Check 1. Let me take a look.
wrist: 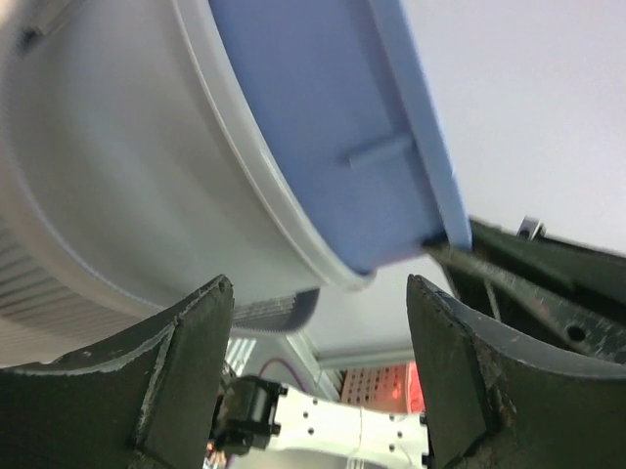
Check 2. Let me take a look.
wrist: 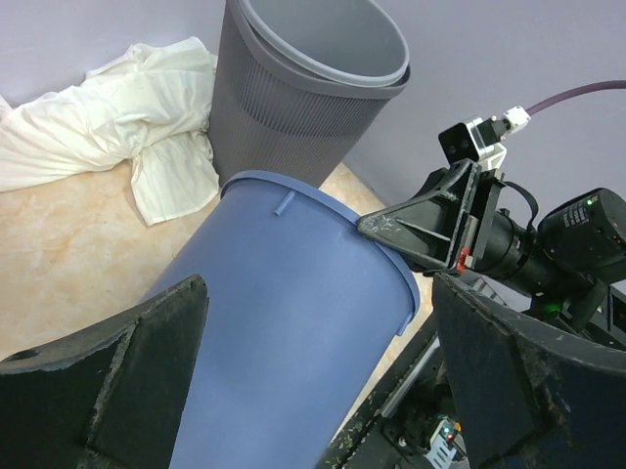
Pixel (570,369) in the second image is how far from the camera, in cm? Roughly 6.7 cm
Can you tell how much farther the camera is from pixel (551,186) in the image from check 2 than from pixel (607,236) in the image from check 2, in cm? Roughly 36.0 cm
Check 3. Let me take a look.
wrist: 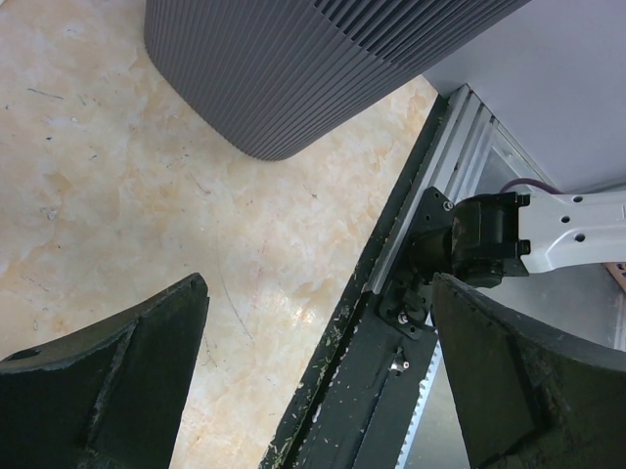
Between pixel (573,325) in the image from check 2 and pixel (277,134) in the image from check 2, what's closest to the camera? Pixel (573,325) in the image from check 2
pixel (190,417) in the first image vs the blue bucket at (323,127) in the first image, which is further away The blue bucket at (323,127) in the first image
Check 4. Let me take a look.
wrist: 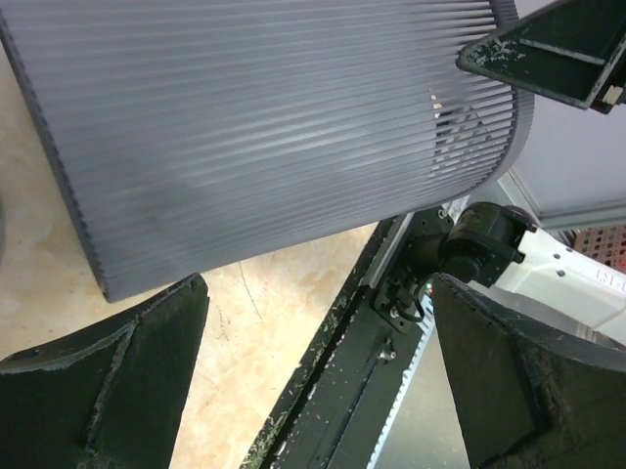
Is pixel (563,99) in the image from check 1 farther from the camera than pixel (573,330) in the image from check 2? Yes
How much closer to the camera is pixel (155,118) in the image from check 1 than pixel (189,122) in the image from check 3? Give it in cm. 22.1 cm
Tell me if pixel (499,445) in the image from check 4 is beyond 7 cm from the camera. Yes
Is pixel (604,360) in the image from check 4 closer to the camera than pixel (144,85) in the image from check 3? Yes
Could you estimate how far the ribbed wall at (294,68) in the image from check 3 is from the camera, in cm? Roughly 25.8 cm
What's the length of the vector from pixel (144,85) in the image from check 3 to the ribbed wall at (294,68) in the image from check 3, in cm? Roughly 17.9 cm
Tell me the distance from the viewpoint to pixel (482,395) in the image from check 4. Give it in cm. Roughly 10.3 cm
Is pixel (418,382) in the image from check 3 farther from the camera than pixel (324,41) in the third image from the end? No
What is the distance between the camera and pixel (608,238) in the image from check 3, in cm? Roughly 30.3 cm
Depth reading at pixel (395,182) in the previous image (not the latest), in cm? Roughly 49.6 cm
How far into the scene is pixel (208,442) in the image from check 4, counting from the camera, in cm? Roughly 35.0 cm
